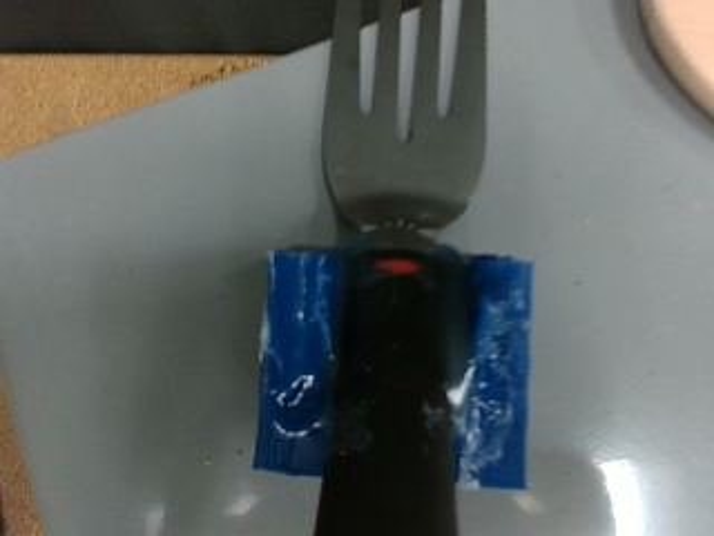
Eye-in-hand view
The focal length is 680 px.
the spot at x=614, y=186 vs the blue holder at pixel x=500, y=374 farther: the spot at x=614, y=186
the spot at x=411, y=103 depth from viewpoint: 185 millimetres
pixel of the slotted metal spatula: slotted metal spatula not visible
